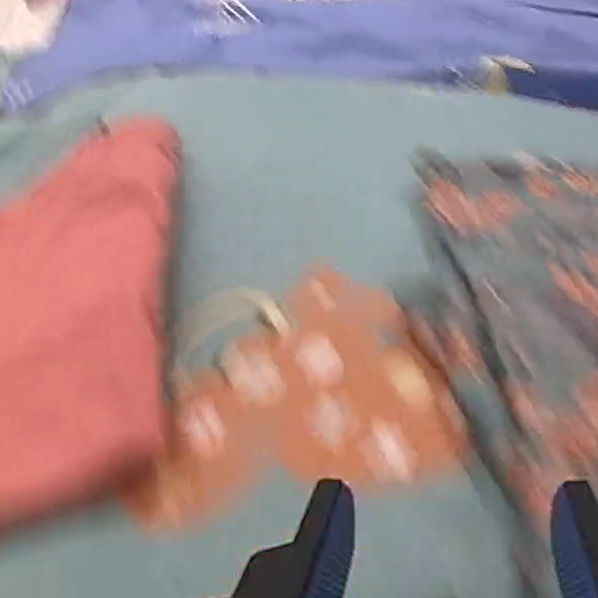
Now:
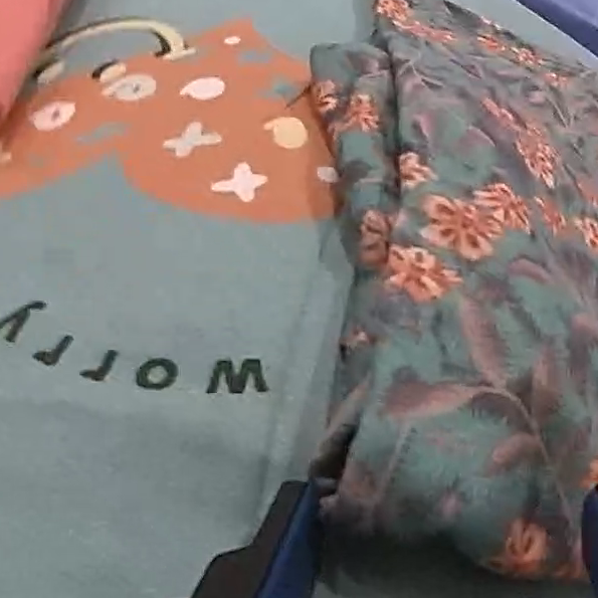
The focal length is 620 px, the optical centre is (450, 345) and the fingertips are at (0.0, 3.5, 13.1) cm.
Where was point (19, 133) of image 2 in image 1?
[182, 453]
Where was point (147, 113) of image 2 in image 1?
[282, 401]
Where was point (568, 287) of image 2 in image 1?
out of view
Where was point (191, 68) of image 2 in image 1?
[298, 336]
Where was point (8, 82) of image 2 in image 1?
[152, 413]
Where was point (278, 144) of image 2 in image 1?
[403, 397]
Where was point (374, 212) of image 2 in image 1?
[506, 447]
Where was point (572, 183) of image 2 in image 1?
out of view
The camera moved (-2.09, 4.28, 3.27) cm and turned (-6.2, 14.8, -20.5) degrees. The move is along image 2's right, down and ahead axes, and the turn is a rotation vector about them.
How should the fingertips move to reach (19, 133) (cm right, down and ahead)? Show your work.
Same point in image 1: (182, 453)
Lens distortion: too large to triangulate
Estimated depth: about 16.6 cm
Right of the camera: about -14.8 cm
Down from the camera: about -7.3 cm
From the fingertips = (right, down, depth) - fingertips = (-14.8, -7.3, 16.6) - (0.0, 3.5, 13.1) = (-14.8, -10.8, 3.5) cm
Between the fingers? no
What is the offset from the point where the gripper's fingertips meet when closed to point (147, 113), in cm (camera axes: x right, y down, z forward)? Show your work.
Same point in image 1: (282, 401)
Lens distortion: too large to triangulate
Estimated depth: about 18.4 cm
Right of the camera: about -10.4 cm
Down from the camera: about -8.0 cm
From the fingertips = (right, down, depth) - fingertips = (-10.4, -8.0, 18.4) - (0.0, 3.5, 13.1) = (-10.4, -11.5, 5.3) cm
Between the fingers? no
